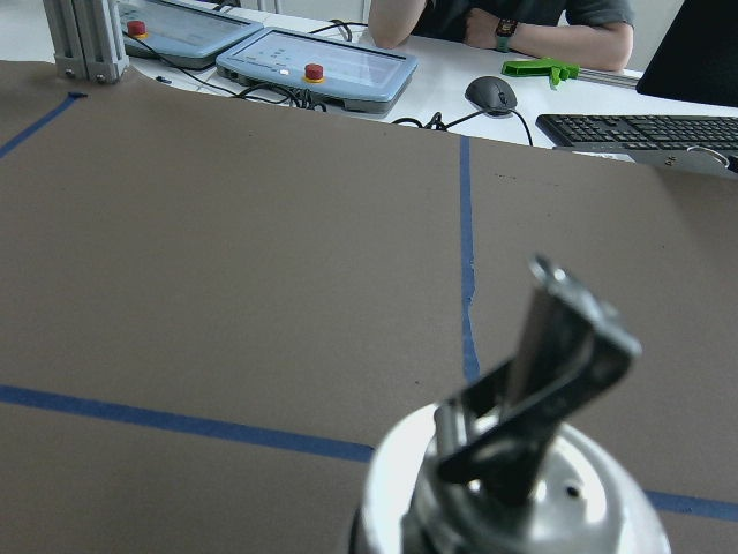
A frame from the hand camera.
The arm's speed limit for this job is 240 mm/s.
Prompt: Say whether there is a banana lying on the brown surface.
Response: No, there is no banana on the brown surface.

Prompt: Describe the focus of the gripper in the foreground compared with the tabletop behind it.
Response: Gripper blurry, tabletop sharper

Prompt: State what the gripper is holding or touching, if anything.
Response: The gripper does not appear to be holding or touching anything.

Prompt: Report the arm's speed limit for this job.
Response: 240 mm/s

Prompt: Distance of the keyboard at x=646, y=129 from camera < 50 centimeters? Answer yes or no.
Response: no

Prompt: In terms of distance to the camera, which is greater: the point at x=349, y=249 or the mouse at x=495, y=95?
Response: the mouse at x=495, y=95

